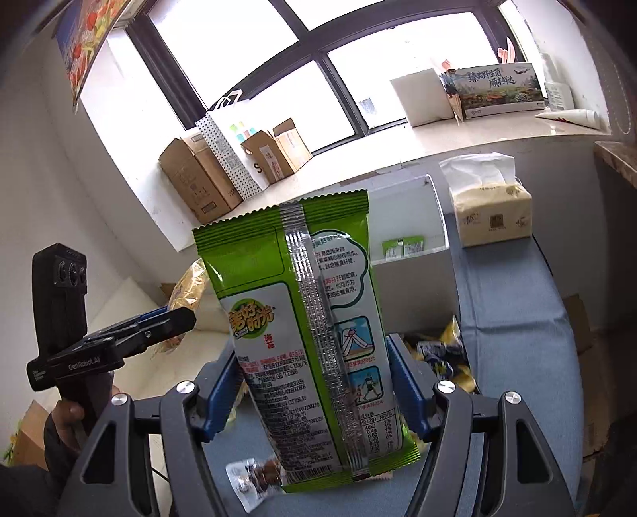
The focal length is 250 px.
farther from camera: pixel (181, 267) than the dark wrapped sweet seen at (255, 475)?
Yes.

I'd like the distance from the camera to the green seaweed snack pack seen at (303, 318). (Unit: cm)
9 cm.

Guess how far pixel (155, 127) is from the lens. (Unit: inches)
32 in.

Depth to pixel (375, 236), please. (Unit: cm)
44 cm.

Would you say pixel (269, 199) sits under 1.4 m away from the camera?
Yes.

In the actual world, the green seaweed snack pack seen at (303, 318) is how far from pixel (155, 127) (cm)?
127 cm.

